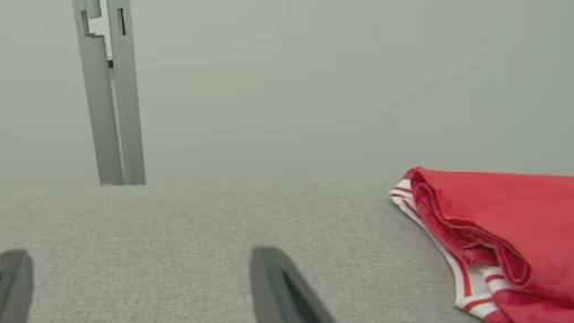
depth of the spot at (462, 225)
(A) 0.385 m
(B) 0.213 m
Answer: (A)
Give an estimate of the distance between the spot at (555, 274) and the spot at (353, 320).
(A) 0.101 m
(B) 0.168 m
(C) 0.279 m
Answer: (A)
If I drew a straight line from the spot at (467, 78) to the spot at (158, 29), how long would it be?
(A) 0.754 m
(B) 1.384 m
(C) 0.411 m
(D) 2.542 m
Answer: (C)
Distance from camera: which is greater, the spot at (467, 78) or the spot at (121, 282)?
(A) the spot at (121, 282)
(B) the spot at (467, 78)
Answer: (B)
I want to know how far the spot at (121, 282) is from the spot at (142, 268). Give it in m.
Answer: 0.020 m
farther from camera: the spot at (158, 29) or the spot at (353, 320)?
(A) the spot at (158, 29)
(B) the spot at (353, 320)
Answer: (A)
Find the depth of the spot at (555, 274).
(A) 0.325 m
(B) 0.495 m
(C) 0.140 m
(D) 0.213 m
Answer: (A)
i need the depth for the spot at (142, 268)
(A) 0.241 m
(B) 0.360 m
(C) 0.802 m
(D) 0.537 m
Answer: (B)
